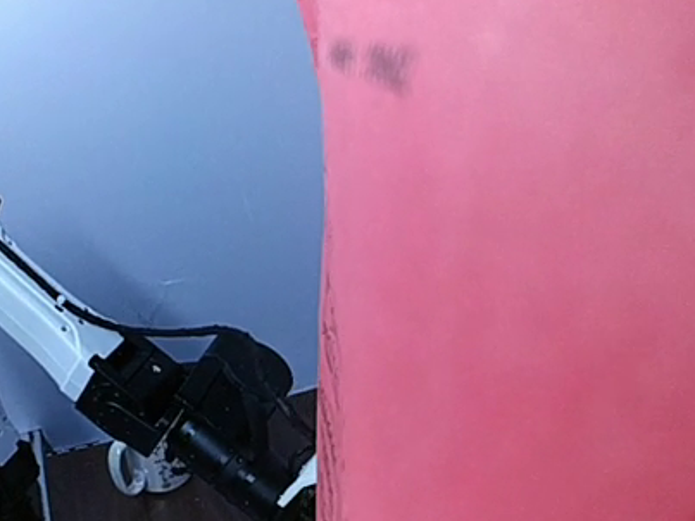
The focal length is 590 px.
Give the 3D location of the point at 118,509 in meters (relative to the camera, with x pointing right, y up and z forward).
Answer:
(-0.299, -0.322, 0.674)

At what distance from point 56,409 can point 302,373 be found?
0.419 metres

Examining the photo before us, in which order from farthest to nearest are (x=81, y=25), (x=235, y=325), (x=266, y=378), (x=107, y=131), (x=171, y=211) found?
1. (x=235, y=325)
2. (x=171, y=211)
3. (x=107, y=131)
4. (x=81, y=25)
5. (x=266, y=378)

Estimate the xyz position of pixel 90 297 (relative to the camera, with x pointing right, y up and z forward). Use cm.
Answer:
(-36.8, -5.0, 78.4)

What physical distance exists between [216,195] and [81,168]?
197mm

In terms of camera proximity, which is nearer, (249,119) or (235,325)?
(249,119)

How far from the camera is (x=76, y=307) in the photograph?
448mm

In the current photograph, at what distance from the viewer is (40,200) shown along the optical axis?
2.316 feet

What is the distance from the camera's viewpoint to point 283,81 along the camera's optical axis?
0.807m

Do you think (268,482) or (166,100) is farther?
(166,100)

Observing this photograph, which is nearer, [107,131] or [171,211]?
[107,131]

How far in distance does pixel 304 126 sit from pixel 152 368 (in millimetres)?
499

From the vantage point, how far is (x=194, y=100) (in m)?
0.757

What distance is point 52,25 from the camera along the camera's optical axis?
63.7 centimetres

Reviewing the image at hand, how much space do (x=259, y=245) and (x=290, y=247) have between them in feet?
0.169

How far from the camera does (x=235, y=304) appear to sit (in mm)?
896

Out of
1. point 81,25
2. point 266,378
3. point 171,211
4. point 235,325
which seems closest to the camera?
point 266,378

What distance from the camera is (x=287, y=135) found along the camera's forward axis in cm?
83.8

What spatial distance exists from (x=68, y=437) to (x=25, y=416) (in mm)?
76

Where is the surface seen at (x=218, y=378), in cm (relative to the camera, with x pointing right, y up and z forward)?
(-9.5, -8.7, 41.8)

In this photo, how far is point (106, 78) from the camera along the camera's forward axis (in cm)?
69.4

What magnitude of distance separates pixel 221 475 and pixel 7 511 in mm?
333

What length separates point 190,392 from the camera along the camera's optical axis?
431mm
